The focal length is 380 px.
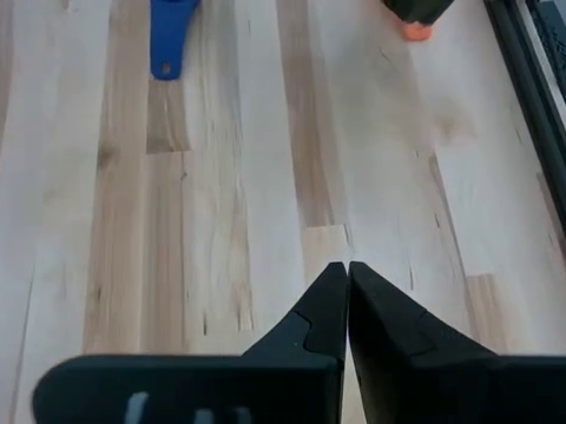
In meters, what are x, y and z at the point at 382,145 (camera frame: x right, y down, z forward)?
(0.093, -0.062, 0.351)

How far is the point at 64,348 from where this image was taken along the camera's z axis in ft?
0.990

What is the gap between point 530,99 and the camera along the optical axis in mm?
348

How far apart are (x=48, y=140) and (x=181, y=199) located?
0.139 meters

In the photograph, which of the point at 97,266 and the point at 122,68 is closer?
the point at 97,266

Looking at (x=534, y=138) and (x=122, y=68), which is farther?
(x=122, y=68)

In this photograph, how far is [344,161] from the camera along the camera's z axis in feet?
1.139

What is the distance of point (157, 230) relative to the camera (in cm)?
33.2

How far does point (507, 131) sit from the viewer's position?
0.352 m

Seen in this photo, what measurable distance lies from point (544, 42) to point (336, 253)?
0.987 feet

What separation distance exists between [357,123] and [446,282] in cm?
16.4

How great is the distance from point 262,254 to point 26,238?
0.647 ft

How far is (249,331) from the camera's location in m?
0.300

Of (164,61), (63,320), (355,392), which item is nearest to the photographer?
(355,392)

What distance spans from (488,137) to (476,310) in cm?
16.4

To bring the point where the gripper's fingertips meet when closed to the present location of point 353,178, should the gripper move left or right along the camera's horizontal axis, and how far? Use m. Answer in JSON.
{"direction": "right", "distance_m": 0.045}

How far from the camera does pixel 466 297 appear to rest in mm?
301

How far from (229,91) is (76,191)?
0.165m

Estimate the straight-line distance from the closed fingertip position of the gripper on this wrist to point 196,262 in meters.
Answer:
0.232

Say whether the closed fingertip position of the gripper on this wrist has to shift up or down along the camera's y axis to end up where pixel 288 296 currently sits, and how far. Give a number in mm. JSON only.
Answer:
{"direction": "down", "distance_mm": 48}

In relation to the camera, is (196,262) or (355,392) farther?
(196,262)

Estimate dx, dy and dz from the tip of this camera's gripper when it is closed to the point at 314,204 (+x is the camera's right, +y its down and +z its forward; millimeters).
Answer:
(9, -26, 226)

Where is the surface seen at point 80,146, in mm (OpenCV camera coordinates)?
(-183, -60, 363)

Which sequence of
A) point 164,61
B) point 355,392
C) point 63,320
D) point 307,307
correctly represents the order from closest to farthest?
point 307,307 < point 355,392 < point 63,320 < point 164,61

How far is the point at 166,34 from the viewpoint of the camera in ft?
1.260

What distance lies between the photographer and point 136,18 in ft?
1.359

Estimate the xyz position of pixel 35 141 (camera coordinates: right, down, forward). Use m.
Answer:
(-0.224, -0.064, 0.366)
